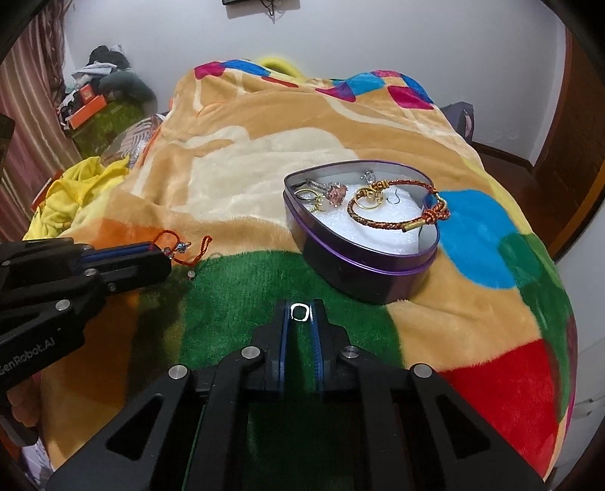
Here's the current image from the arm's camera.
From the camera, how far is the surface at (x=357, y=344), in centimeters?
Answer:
about 10 cm
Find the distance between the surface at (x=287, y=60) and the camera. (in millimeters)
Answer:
about 1025 mm
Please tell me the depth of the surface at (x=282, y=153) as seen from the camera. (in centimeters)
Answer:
about 22 cm
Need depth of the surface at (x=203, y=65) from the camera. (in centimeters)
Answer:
about 47 cm
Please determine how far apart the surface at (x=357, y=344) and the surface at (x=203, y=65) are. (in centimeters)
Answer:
about 73 cm
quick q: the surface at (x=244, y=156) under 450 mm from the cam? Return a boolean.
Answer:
true
